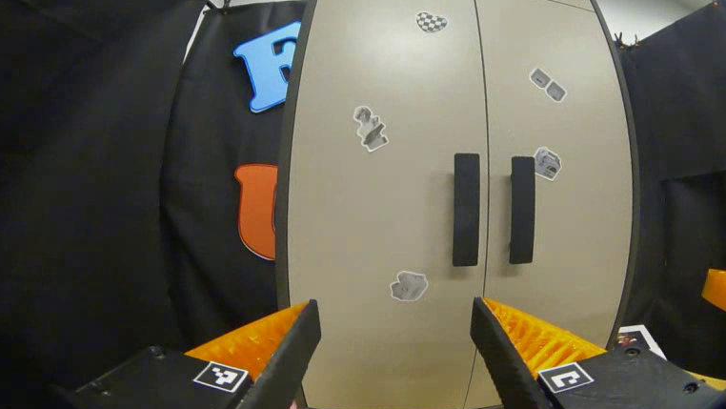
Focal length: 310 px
please estimate depth for pixel (173, 45)
Roughly is fine. Say it as you would aloud. -> twenty-five inches
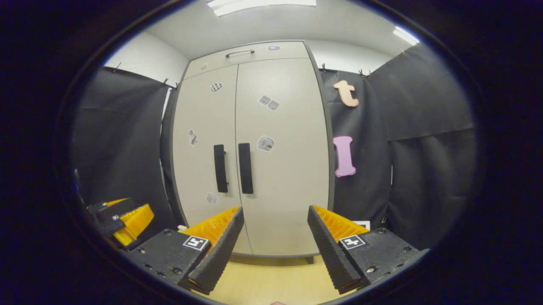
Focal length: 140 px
please estimate depth for pixel (306, 105)
Roughly is fine. Say it as you would aloud. -> fourteen inches
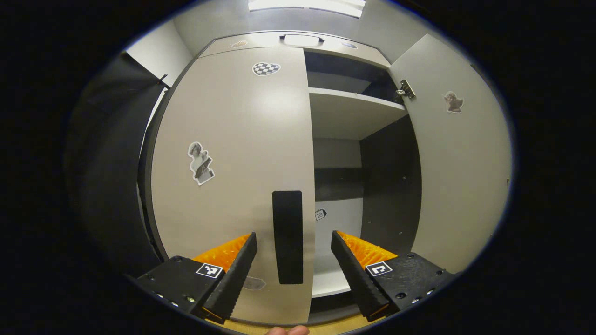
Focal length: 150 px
please estimate depth for the shoe cabinet near (354, 111)
Roughly is fine. Say it as you would aloud. -> eleven inches
